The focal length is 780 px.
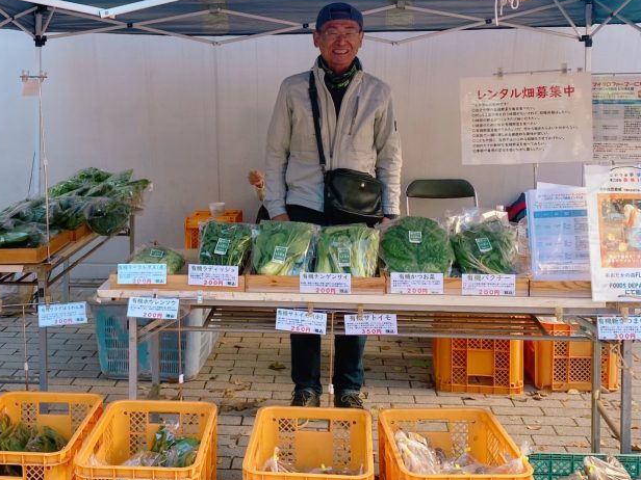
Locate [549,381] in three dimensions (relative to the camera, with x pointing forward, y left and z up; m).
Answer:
(5.13, -1.38, -0.85)

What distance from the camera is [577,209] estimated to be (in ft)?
11.5

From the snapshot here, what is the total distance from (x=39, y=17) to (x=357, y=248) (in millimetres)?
2508

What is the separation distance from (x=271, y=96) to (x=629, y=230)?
388 centimetres

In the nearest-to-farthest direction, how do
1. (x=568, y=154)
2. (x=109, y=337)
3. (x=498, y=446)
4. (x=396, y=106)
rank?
(x=498, y=446) → (x=568, y=154) → (x=109, y=337) → (x=396, y=106)

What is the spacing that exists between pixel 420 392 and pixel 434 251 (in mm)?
1692

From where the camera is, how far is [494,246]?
368 cm

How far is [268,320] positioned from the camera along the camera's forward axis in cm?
429

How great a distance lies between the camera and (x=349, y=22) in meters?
3.98

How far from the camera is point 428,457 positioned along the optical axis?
3244 millimetres

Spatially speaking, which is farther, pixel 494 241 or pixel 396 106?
pixel 396 106

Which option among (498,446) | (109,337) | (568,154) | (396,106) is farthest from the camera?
(396,106)

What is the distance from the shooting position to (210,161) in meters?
6.88

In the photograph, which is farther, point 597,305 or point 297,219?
point 297,219

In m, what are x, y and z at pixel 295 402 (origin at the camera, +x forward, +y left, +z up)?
(4.50, 0.16, -0.90)

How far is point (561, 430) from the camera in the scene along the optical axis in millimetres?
4532

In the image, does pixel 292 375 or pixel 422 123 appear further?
pixel 422 123

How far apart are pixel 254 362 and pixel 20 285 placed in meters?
1.91

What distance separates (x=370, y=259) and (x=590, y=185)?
3.19 ft

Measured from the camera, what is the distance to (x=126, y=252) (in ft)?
23.2

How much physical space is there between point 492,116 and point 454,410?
4.87ft

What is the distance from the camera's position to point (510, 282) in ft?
11.3

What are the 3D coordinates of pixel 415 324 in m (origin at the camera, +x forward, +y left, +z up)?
(4.67, -0.53, -0.48)
